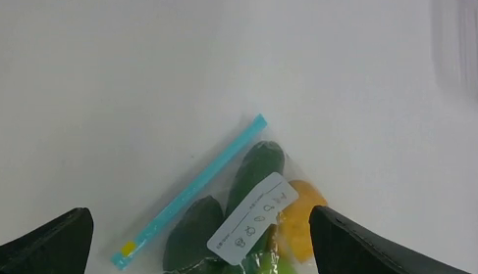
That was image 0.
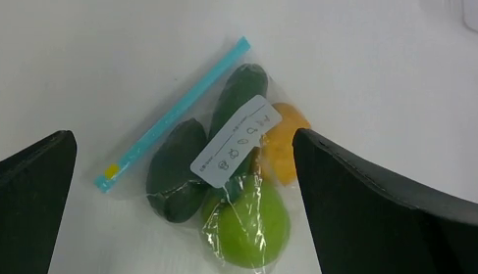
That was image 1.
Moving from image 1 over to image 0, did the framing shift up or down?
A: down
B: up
B: up

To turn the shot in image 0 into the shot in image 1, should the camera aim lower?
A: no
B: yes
B: yes

